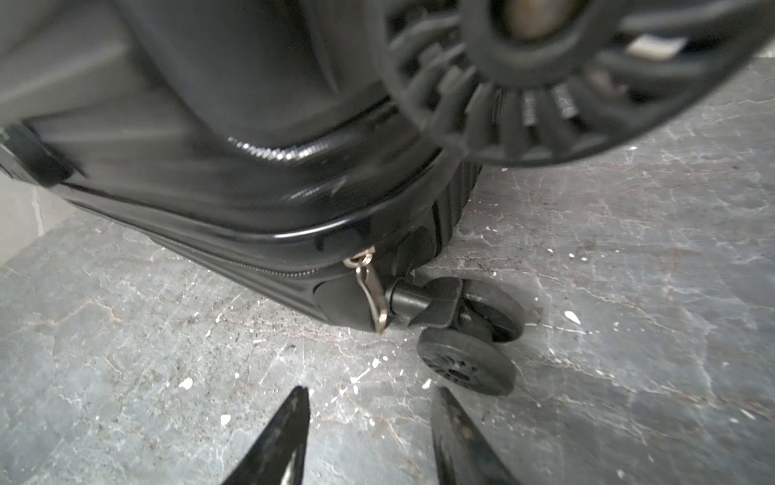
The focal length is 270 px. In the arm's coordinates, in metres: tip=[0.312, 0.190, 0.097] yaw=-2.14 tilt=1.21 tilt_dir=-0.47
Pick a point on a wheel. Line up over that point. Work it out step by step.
Wheel: at (464, 359)
Where the gripper would land: (411, 441)
Offset right in the image ≈ 0.034 m
Offset up in the image ≈ 0.021 m
Image right, in the arm's axes = (cos(yaw), sin(yaw)) = (cos(-2.14), sin(-2.14)) = (-0.539, -0.842)
Image up, in the arm's axes = (-sin(yaw), cos(yaw)) = (0.842, -0.539)
Move = offset right * image right + offset up * image up = 0.034 * (-0.539, -0.842) + 0.021 * (0.842, -0.539) = (-0.001, -0.040) m
Goal = tip + move = (0.312, 0.190) + (-0.001, -0.040) = (0.311, 0.150) m
Length of the move = sqrt((-0.001)^2 + (-0.040)^2) = 0.040 m
Lined up already (within 0.02 m)? 0.040 >= 0.02, so no
